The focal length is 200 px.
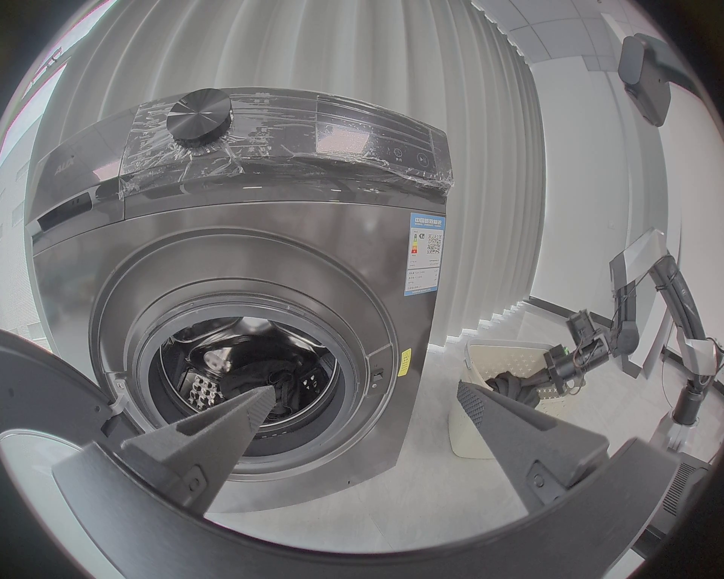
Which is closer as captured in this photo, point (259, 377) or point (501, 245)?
point (259, 377)

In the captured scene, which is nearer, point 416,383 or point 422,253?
point 422,253

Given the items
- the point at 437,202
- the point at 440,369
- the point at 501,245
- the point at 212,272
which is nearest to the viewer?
the point at 212,272

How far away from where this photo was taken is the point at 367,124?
0.558ft

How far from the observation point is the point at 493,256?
112.0cm

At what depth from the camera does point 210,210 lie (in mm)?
138

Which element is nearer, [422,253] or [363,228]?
[363,228]

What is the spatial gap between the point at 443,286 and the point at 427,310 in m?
0.78

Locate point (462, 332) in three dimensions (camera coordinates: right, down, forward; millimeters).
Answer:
(706, 302, 1267)

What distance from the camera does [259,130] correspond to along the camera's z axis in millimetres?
130

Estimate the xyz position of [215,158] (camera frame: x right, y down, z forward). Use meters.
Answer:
(-0.122, -0.109, 0.120)

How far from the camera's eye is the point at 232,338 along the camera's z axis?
0.46 metres

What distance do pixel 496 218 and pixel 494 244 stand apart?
16.2 cm

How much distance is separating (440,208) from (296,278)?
0.21 meters

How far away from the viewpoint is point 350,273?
0.22 meters

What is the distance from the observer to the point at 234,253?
6.45 inches

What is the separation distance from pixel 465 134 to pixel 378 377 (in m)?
1.11

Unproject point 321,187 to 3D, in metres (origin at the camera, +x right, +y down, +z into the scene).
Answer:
(-0.038, -0.097, 0.171)

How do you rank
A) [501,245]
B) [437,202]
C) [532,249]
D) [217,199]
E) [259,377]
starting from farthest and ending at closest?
[532,249], [501,245], [259,377], [437,202], [217,199]

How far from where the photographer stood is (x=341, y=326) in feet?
0.80

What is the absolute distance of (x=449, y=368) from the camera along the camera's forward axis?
941mm

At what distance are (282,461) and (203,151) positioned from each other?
18.51 inches

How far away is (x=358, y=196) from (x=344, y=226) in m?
0.03
